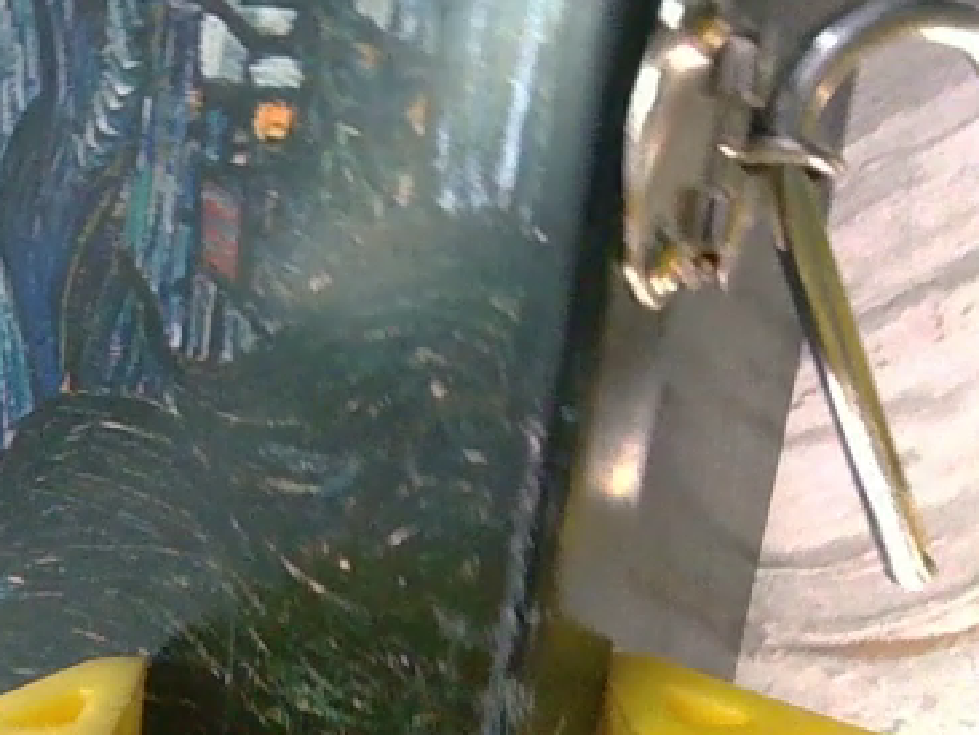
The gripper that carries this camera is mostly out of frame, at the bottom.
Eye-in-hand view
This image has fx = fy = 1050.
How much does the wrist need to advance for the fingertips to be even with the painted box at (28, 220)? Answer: The painted box at (28, 220) is 2.1 cm ahead.
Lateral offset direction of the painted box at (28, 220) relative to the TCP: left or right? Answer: Should be left.
